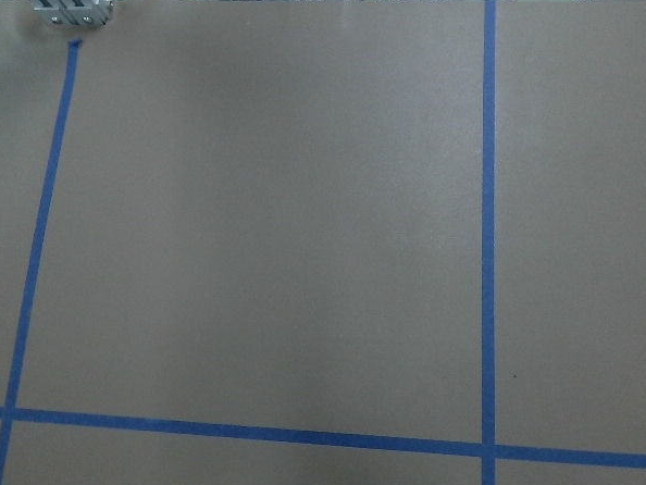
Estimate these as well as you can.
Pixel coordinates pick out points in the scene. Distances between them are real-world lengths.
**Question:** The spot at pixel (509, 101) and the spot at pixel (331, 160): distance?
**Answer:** around 6.6 inches

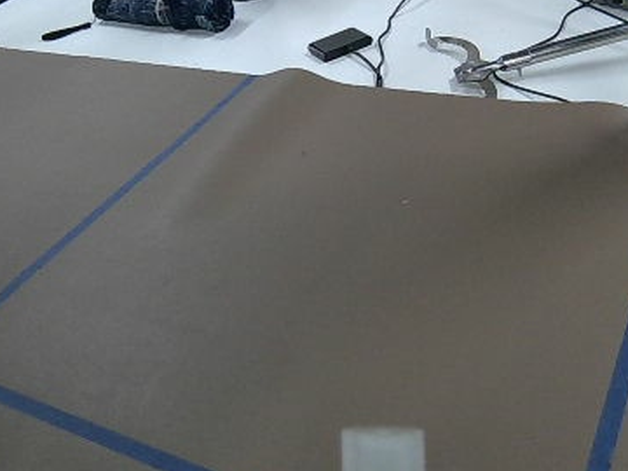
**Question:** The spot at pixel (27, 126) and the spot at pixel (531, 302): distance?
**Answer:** around 20.7 inches

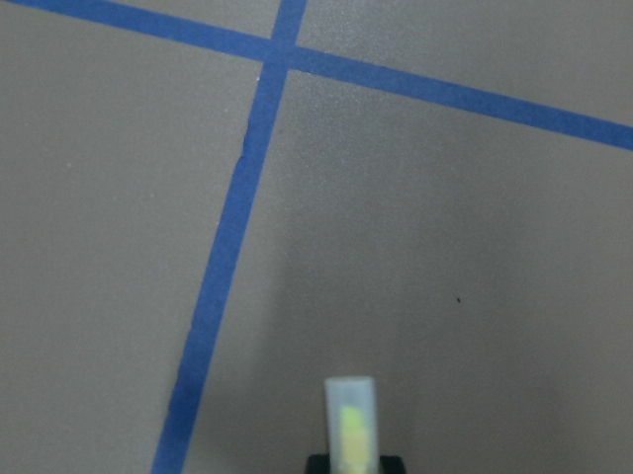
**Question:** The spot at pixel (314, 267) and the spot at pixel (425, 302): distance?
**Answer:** around 1.7 inches

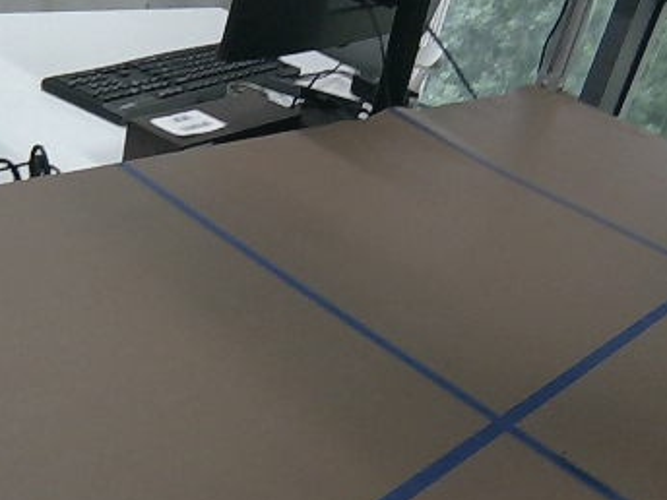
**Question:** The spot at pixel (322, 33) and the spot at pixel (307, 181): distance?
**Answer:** around 14.7 inches

